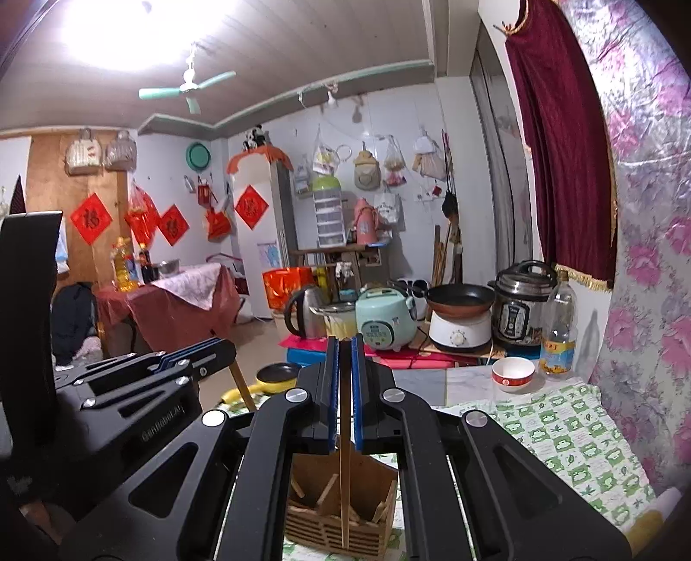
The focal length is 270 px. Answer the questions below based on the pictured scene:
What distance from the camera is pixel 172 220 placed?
7.513 ft

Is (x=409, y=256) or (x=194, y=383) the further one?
(x=409, y=256)

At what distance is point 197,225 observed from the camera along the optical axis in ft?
8.593

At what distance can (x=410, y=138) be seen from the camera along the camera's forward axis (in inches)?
84.41

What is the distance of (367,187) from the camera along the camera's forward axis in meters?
2.347

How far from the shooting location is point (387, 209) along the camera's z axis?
2.275 metres

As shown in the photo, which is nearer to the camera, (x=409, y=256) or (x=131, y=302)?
(x=131, y=302)

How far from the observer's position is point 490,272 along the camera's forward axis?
2021 millimetres

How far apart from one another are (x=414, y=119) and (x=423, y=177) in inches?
22.36

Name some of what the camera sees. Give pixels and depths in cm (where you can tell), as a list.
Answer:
- bottle [559,328]: 52.9 cm
- slim chopstick [344,483]
- wooden stick [242,389]

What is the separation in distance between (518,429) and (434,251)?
2076 mm

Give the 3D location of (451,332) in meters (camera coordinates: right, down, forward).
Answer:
(0.340, 0.181, 0.792)

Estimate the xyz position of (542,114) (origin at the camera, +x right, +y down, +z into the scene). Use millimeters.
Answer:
(727, -598, 639)

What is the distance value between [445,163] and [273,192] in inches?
62.66

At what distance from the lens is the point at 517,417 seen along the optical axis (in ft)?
1.398

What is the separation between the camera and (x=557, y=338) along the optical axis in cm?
51.9

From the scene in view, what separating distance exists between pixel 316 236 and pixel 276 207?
1.646ft

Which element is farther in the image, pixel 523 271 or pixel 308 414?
pixel 523 271
